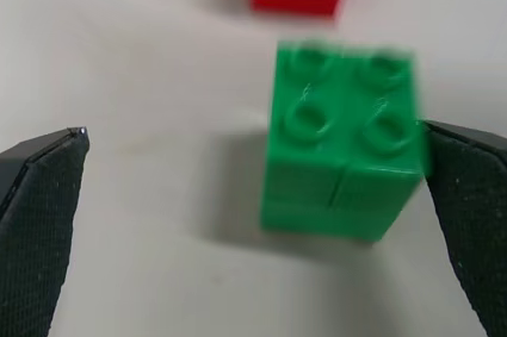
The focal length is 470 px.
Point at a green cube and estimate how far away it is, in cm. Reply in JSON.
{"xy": [346, 160], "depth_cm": 9.5}
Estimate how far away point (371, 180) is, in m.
0.097
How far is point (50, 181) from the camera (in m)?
0.080
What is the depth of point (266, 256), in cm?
11.8
